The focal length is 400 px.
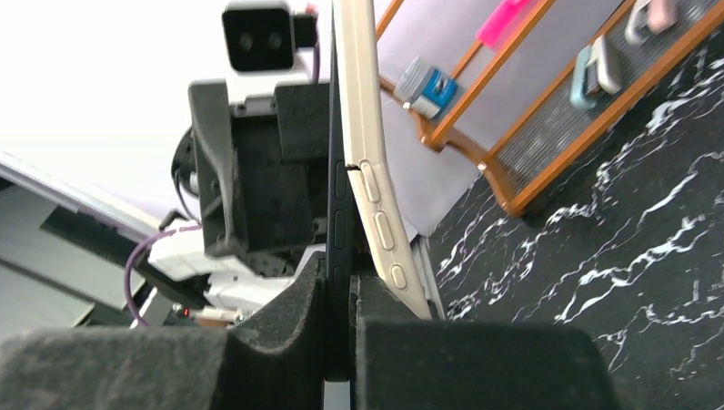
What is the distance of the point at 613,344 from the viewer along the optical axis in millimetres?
328

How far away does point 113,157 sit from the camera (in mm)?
745

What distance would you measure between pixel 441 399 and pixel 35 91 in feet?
2.981

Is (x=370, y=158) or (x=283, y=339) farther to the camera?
(x=370, y=158)

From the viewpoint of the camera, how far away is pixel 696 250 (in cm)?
31.0

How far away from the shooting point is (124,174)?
0.759 meters

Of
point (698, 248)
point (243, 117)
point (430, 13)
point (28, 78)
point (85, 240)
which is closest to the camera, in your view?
point (243, 117)

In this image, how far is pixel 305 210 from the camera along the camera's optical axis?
0.229 m

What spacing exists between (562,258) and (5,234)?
3618 mm

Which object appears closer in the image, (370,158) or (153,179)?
(370,158)

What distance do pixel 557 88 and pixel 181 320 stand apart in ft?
2.189

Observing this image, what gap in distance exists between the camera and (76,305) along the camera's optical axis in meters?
2.671

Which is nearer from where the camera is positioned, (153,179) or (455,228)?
(455,228)

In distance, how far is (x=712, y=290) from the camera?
28.4cm

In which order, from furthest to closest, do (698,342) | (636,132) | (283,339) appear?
1. (636,132)
2. (698,342)
3. (283,339)

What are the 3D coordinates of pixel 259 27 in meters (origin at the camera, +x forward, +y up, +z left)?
(0.244, 0.109, 0.063)

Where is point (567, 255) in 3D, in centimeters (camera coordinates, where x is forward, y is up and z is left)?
(42.7, -5.5, -22.4)

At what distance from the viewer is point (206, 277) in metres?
0.532

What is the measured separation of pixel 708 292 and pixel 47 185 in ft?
3.153

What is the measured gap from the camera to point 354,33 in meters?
0.117

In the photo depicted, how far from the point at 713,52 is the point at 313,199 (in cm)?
44.6

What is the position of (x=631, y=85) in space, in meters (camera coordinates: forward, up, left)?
(0.459, 0.140, -0.315)

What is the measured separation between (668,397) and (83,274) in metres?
3.376
